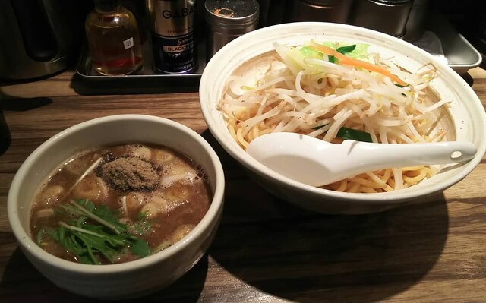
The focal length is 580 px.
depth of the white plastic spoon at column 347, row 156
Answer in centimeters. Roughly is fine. From the viewpoint of this photo, the white plastic spoon at column 347, row 156 is 43 cm away.
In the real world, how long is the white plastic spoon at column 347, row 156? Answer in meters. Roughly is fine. The object referred to as the white plastic spoon at column 347, row 156 is roughly 0.17 m long.
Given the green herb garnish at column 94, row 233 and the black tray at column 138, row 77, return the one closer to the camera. In this photo, of the green herb garnish at column 94, row 233 and the black tray at column 138, row 77, the one closer to the camera is the green herb garnish.
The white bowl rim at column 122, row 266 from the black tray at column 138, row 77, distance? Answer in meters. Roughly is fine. The distance from the white bowl rim at column 122, row 266 to the black tray at column 138, row 77 is 0.29 m.
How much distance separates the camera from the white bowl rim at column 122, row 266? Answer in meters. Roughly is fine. In this image, the depth of the white bowl rim at column 122, row 266 is roughly 0.34 m.
